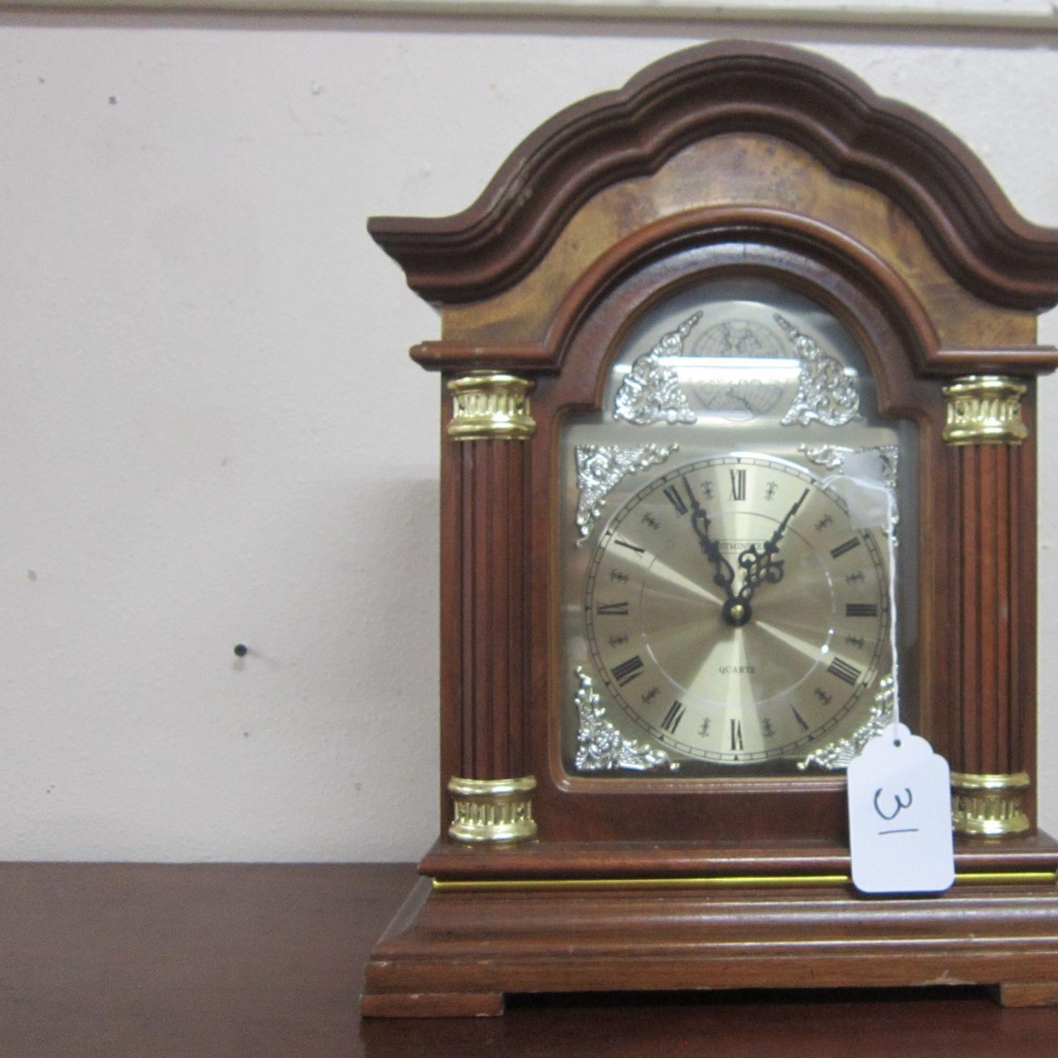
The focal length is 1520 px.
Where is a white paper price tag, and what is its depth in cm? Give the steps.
Position in the image: (900, 815)
Edge pixels: (893, 724), (906, 892)
Apparent size = √((906 − 893)² + (892 − 724)²) = 169 px
Actual size ≈ 5.8 cm
Distance = focal length × actual size / apparent size = 1520 × 5.8 / 169 = 52.2 cm
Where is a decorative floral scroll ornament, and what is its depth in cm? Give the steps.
Position in the image: (656, 383)
Edge pixels: (638, 425), (693, 312)
Apparent size = √((693 − 638)² + (425 − 312)²) = 126 px
Actual size ≈ 4.6 cm
Distance = focal length × actual size / apparent size = 1520 × 4.6 / 126 = 55.5 cm
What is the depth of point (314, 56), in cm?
70.3
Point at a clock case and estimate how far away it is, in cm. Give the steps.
Position in the image: (977, 565)
Edge pixels: (722, 988), (751, 49)
Apparent size = √((751 − 722)² + (988 − 49)²) = 939 px
Actual size ≈ 32.8 cm
Distance = focal length × actual size / apparent size = 1520 × 32.8 / 939 = 53.1 cm
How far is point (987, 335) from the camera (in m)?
0.541
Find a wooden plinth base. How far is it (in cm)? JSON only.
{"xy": [741, 947], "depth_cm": 50.6}
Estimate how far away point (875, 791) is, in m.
0.526
